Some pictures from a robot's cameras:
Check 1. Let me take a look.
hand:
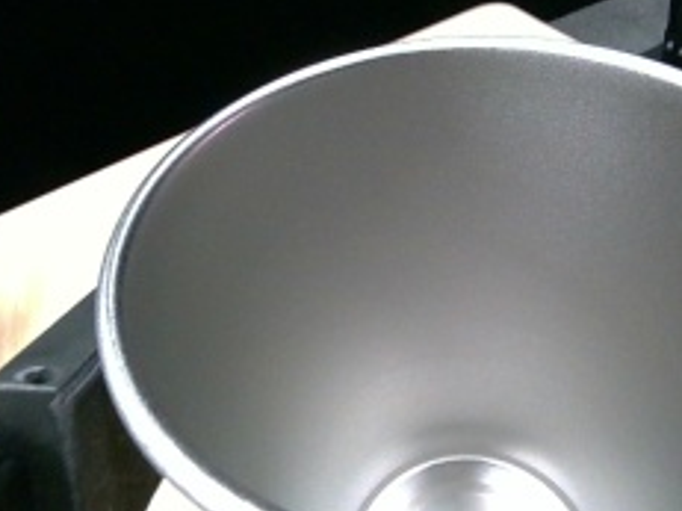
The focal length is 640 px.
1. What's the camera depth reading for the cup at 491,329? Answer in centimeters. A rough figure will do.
11 centimetres
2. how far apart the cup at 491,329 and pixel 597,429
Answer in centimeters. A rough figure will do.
2 centimetres
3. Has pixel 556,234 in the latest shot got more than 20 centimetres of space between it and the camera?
no
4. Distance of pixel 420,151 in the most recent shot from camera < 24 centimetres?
yes
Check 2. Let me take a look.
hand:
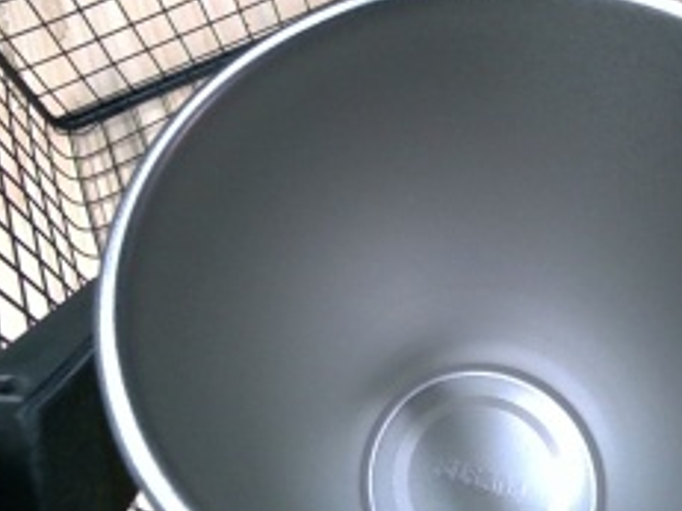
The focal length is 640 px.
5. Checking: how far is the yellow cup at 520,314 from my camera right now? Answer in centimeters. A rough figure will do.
11 centimetres
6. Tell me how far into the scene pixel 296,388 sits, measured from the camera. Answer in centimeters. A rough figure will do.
10 centimetres
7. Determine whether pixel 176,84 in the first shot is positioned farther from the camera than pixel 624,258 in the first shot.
yes
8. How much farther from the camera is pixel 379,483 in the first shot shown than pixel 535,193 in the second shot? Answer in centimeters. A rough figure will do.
2 centimetres
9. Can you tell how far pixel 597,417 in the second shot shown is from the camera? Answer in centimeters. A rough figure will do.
11 centimetres
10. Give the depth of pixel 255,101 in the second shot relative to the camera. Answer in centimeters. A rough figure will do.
8 centimetres
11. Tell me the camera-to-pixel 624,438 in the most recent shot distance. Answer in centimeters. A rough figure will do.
10 centimetres
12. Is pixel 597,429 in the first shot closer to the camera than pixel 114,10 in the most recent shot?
yes
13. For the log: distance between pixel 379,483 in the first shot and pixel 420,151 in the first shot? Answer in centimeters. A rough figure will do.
6 centimetres
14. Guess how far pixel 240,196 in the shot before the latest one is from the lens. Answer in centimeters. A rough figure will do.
9 centimetres
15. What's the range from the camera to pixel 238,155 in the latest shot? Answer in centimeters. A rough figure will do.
8 centimetres
